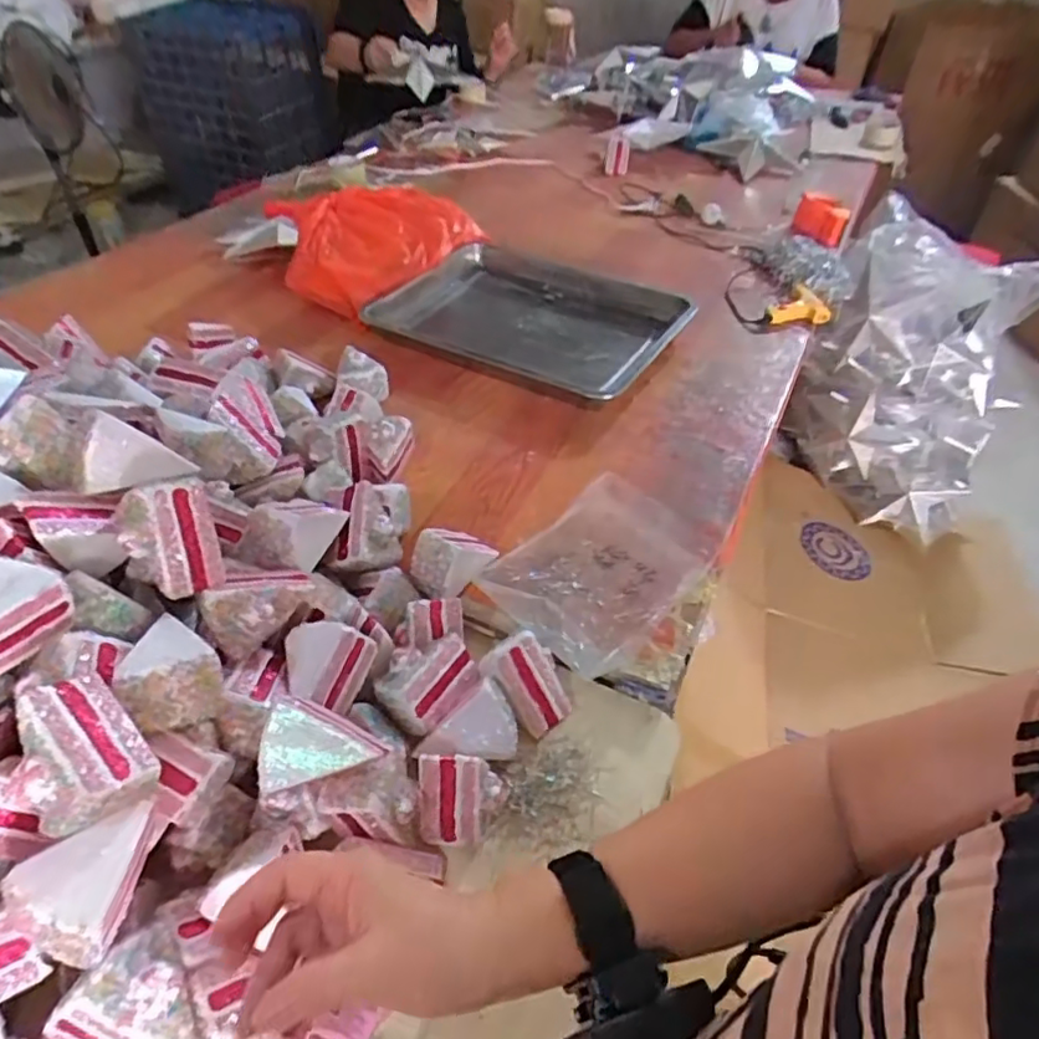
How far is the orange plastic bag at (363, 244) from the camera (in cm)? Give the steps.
Edges: (285, 274), (486, 236)
Real size ≈ 34.9 cm
Apparent size = √((486 − 285)² + (274 − 236)²) = 205 px
Focal length ≈ 700 px
Depth = focal length × real size ÷ apparent size = 700 × 34.9 ÷ 205 = 119.2 cm
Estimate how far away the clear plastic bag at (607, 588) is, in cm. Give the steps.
Edges: (535, 637), (665, 507)
Real size ≈ 19.8 cm
Apparent size = √((665 − 535)² + (637 − 507)²) = 184 px
Depth = focal length × real size ÷ apparent size = 700 × 19.8 ÷ 184 = 75.3 cm
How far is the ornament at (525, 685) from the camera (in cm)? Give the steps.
Edges: (500, 641), (558, 724)
Real size ≈ 9.4 cm
Apparent size = √((558 − 500)² + (724 − 641)²) = 101 px
Depth = focal length × real size ÷ apparent size = 700 × 9.4 ÷ 101 = 65.1 cm
